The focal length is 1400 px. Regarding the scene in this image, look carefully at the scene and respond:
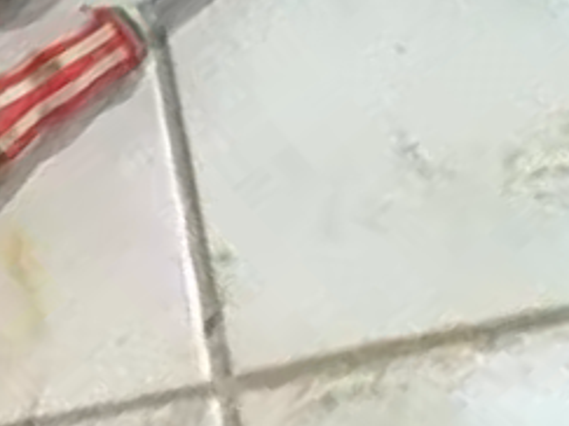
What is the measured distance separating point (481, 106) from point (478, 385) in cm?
9.0

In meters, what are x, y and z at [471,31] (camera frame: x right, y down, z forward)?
(0.061, -0.059, 0.453)

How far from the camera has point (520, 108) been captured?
1.426ft

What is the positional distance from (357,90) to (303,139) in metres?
0.024

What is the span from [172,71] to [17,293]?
0.091 m

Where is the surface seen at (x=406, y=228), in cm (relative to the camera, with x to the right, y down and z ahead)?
(3.8, 0.5, 43.9)

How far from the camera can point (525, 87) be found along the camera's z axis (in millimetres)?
436

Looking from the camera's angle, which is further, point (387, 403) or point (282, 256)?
point (282, 256)

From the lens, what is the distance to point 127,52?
448 mm

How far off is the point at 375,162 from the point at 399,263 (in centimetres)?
3.4

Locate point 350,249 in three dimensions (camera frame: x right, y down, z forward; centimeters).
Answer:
(2.1, 1.1, 43.8)

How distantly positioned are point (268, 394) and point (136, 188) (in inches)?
2.99

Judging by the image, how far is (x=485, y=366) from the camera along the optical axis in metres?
0.412

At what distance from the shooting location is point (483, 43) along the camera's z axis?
1.474 ft

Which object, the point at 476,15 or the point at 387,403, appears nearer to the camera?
the point at 387,403

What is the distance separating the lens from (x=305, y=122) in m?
0.457

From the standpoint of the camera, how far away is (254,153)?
0.455 metres

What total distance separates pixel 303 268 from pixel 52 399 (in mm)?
91

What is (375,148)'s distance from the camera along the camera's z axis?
0.448 meters

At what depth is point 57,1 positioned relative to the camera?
487 mm
